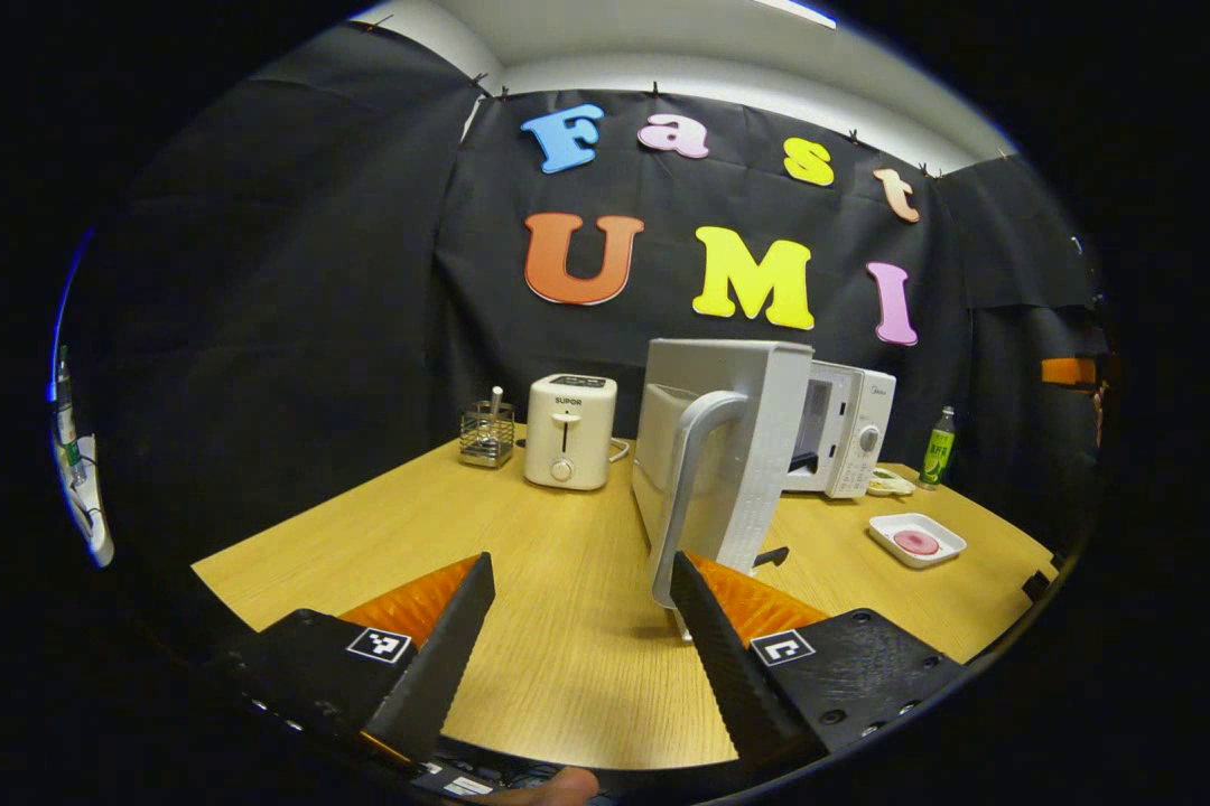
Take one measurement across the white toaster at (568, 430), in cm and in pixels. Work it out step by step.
Real span: about 11.9 cm
Endpoints: (527, 427), (611, 435)
Apparent span = sqrt((611 - 527)^2 + (435 - 427)^2) = 84 px
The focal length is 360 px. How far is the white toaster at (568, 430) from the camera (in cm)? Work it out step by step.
Distance = focal length * real span / apparent span = 360 * 11.9 / 84 = 51.0 cm
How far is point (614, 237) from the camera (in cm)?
87.1
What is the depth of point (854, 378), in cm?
46.8
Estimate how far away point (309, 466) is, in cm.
62.3
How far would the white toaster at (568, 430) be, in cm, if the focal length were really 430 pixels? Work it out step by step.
Distance = focal length * real span / apparent span = 430 * 11.9 / 84 = 60.9 cm
